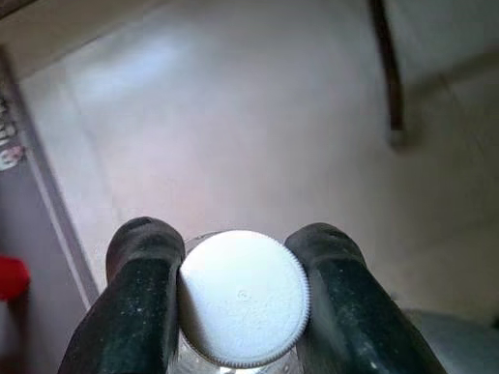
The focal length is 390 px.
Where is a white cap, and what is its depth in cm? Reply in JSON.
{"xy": [245, 296], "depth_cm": 7.8}
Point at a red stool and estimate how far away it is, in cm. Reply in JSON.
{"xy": [2, 273], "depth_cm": 69.0}
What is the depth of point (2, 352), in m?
0.744
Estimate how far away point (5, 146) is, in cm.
76.8
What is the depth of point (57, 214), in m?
0.737
